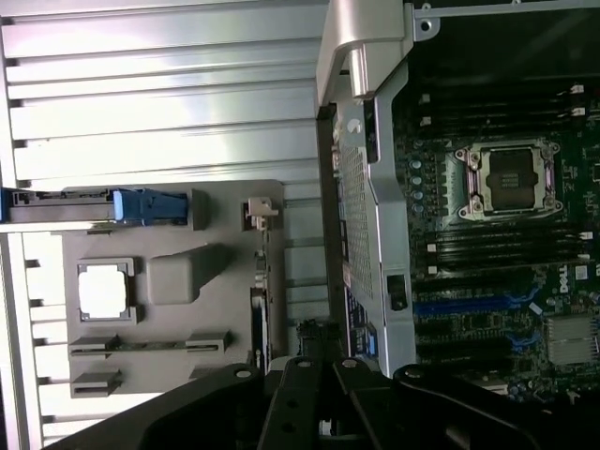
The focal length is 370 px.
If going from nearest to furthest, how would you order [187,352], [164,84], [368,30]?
[368,30] → [187,352] → [164,84]

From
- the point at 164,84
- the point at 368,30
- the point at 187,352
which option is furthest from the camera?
the point at 164,84

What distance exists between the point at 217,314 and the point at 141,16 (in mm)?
302

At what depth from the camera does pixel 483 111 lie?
343 millimetres

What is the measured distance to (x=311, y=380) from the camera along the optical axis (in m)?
0.099

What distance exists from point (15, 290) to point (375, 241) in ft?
1.211

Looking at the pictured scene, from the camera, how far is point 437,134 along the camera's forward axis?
343 millimetres

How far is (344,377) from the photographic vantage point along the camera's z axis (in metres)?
0.104

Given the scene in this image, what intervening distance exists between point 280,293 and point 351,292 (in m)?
0.078

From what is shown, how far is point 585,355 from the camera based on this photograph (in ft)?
1.133

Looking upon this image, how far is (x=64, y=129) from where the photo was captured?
0.363 m

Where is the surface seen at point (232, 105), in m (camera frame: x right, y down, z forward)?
(-0.066, -0.122, 0.361)

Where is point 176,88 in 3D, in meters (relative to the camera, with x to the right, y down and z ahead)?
(-0.120, -0.139, 0.361)

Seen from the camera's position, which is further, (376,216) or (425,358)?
(425,358)

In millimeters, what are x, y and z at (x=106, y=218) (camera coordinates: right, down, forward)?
(-111, -6, 211)

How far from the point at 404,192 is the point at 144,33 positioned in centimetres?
29.6

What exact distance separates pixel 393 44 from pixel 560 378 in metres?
0.356

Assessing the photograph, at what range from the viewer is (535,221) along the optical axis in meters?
0.348

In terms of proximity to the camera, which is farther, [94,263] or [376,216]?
[94,263]

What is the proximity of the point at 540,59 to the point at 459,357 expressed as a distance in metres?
0.271

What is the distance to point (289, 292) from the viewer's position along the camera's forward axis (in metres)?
0.368

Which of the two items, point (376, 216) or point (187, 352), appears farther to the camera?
point (187, 352)

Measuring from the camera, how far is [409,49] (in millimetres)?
199
